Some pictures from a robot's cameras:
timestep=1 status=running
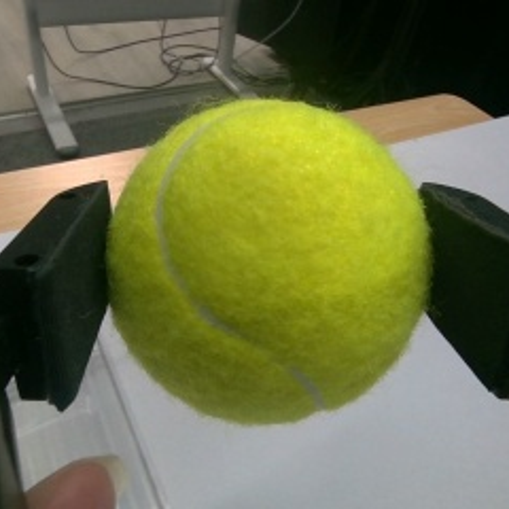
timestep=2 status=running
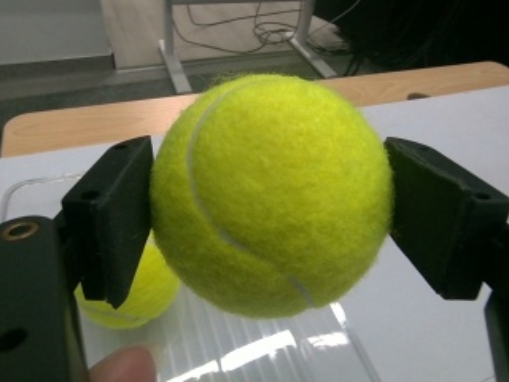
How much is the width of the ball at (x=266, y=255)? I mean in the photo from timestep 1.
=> 6.8 centimeters
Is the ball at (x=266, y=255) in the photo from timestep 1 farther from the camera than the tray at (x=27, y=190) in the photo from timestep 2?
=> no
